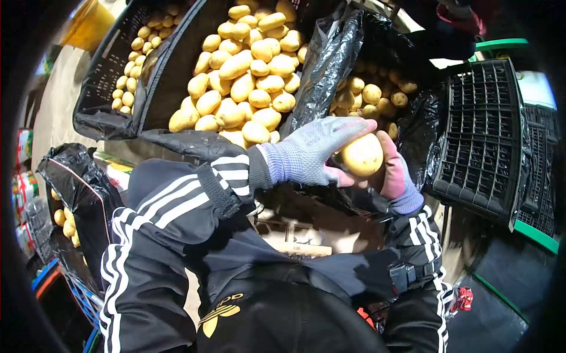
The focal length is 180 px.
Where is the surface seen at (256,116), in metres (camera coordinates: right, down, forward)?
(-0.098, -0.199, 0.496)

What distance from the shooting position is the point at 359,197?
37.2 cm

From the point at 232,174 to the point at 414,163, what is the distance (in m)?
0.519

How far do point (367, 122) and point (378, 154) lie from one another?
0.159ft

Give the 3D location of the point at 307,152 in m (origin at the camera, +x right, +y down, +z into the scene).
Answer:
(0.021, -0.040, 0.219)

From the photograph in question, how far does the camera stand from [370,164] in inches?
8.97

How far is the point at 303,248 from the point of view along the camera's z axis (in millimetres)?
492

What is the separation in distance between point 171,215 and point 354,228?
0.740 m

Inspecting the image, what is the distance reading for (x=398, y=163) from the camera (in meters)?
0.234

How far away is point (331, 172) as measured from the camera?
242 millimetres

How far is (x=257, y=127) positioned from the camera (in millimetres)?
463

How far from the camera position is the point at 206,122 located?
45.2 cm

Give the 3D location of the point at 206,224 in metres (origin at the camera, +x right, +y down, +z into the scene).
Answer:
(-0.102, 0.049, 0.201)

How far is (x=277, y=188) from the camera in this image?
0.676 meters

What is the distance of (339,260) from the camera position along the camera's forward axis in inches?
15.91
